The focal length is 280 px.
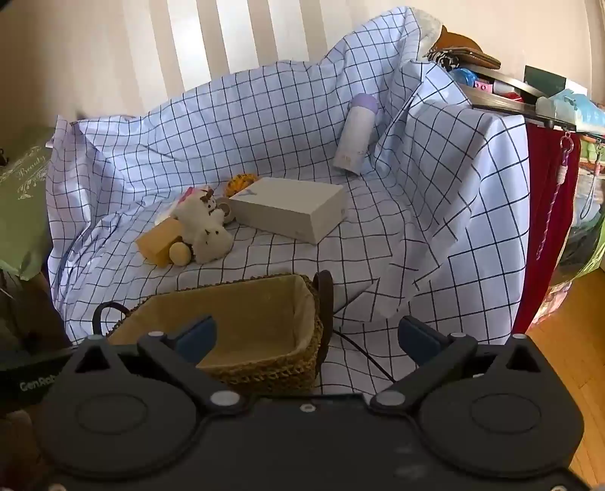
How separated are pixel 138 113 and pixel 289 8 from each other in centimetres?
48.7

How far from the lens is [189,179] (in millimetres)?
660

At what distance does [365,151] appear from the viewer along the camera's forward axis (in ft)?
1.863

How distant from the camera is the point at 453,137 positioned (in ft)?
1.058

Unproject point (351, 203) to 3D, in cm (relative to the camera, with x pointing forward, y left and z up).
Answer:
(48.6, -7.2, 8.0)

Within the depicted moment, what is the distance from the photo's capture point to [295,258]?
38.4 centimetres

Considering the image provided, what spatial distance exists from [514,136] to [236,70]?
2.092ft

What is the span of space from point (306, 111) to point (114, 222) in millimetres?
522

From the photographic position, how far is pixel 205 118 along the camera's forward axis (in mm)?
597

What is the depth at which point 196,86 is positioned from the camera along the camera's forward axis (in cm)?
60.3

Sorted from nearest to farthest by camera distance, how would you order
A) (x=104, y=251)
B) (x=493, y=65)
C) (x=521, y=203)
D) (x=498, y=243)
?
1. (x=521, y=203)
2. (x=498, y=243)
3. (x=493, y=65)
4. (x=104, y=251)

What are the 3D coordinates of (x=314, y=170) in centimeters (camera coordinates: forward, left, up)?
(64.4, -0.8, 18.4)

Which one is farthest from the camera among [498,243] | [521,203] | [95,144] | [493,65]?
[95,144]

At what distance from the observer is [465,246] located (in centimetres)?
32.5

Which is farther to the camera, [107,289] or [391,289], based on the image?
[107,289]

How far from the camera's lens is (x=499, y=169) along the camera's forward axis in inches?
10.56

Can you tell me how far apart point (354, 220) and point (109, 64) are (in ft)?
2.578

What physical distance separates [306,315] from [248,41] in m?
0.666

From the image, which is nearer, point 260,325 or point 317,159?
point 260,325

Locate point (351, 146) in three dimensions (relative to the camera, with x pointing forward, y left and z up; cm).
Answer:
(55.5, -8.4, 21.4)

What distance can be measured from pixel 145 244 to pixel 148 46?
555mm

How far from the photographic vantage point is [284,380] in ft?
0.693

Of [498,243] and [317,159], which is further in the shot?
[317,159]
